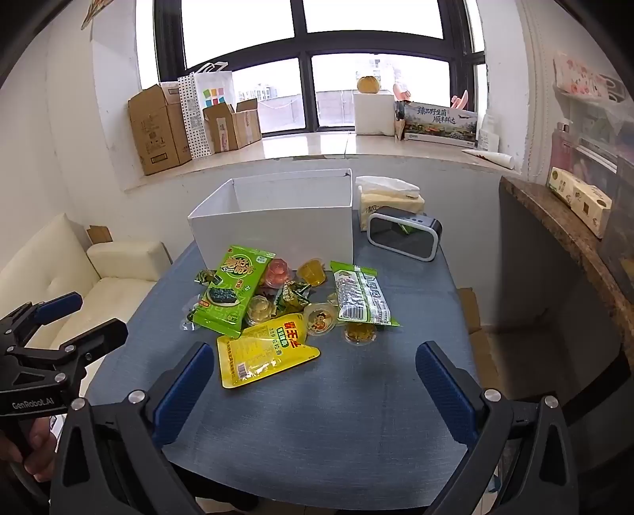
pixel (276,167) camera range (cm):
63
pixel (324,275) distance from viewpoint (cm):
39
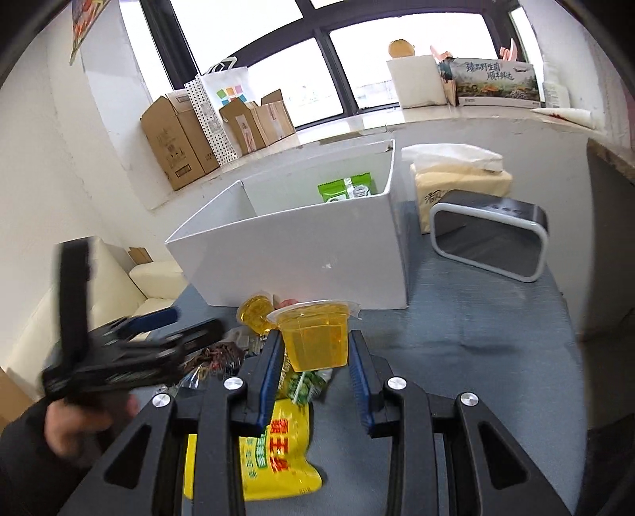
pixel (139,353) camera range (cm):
12
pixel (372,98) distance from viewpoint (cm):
78
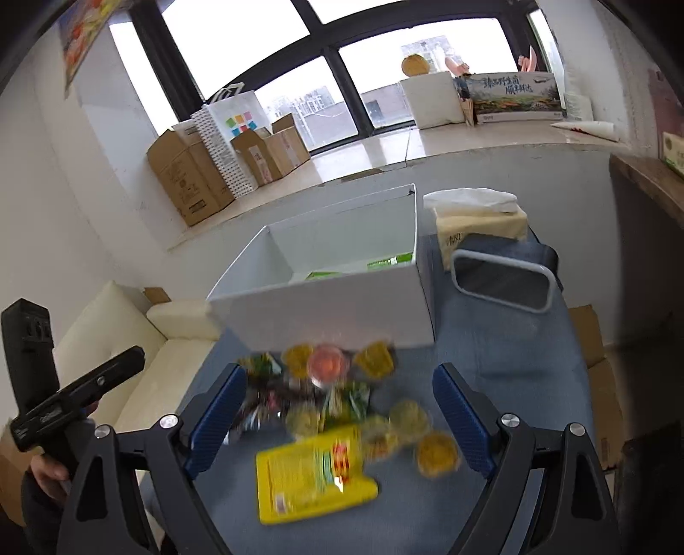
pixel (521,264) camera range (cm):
23
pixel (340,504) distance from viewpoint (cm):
18
